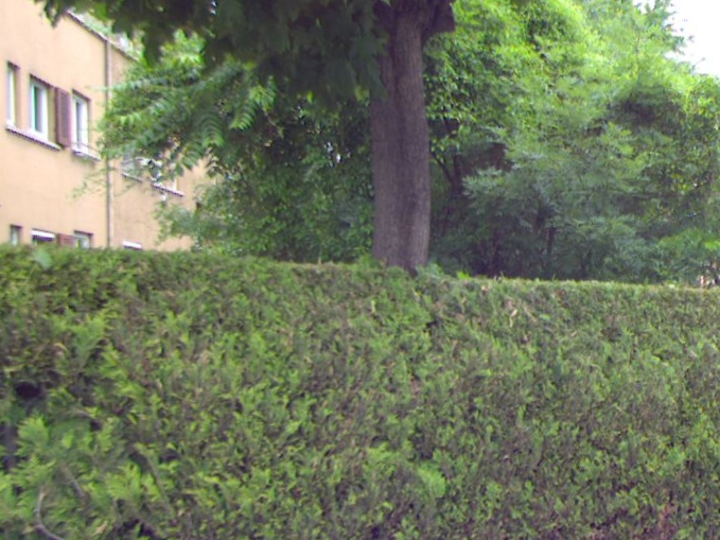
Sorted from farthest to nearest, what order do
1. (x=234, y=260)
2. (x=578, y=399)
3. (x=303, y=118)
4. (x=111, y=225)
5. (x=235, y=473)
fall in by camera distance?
(x=111, y=225) → (x=303, y=118) → (x=578, y=399) → (x=234, y=260) → (x=235, y=473)

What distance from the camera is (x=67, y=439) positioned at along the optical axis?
10.4 ft

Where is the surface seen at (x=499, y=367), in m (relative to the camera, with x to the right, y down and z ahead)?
(0.54, 0.36, 3.99)

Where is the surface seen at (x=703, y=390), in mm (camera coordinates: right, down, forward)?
(1562, 524, 4600)

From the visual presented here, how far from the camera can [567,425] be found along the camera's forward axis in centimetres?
413

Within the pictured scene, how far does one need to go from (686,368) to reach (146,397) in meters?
2.48

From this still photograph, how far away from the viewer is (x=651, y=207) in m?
13.6

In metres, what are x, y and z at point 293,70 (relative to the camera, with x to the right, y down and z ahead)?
(-0.24, -0.74, 4.24)

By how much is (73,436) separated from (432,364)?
1.26 metres

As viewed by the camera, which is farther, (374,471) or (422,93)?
(422,93)

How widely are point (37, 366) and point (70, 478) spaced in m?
0.32

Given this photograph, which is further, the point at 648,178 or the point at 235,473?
the point at 648,178

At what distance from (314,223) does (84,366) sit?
951 centimetres

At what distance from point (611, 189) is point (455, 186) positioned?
283 cm

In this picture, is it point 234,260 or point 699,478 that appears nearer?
point 234,260

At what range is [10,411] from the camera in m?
3.22

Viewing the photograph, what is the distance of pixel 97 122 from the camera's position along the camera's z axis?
12827 mm

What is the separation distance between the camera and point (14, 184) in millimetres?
21331

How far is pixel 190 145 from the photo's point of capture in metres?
11.9

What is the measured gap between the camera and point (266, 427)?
3425 millimetres

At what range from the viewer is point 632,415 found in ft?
14.3

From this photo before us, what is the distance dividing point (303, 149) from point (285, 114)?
1.61 feet

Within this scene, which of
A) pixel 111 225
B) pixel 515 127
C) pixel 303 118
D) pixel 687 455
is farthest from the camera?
pixel 111 225
